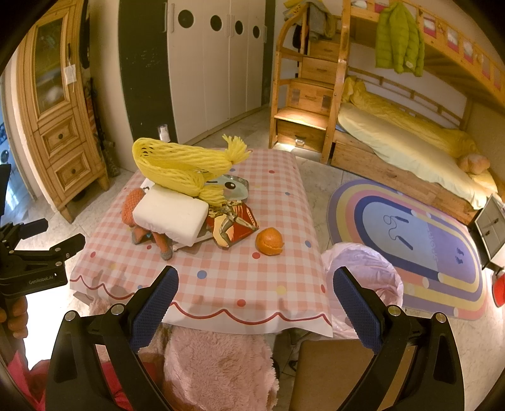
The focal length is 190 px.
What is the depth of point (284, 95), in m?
1.611
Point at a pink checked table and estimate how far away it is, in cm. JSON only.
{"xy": [221, 278], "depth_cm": 27.1}
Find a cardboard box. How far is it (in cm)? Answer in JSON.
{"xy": [335, 373], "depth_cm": 25.3}
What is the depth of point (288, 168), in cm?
51.0
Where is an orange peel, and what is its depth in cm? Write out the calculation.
Pixel: (270, 242)
Edge pixels: (265, 228), (272, 255)
Apparent size = √((272 − 265)² + (255 − 228)²) = 28 px
Actual size ≈ 4.3 cm
Depth = focal length × actual size ÷ apparent size = 190 × 4.3 ÷ 28 = 29.2 cm
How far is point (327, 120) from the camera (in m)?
1.370
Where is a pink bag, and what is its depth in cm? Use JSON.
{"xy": [366, 272], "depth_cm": 51.5}
